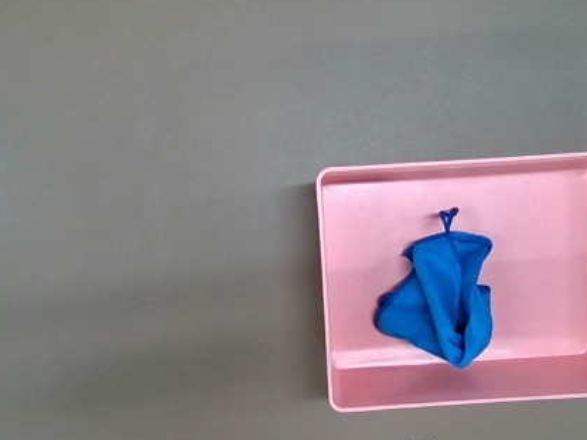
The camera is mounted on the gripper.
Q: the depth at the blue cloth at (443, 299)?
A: about 571 millimetres
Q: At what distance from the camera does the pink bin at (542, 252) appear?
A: about 622 millimetres
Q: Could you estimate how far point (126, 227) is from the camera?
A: about 622 millimetres
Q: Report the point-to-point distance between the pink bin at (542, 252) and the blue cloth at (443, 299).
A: about 143 millimetres
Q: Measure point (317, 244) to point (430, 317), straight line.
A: about 148 millimetres
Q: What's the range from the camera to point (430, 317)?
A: about 585 millimetres
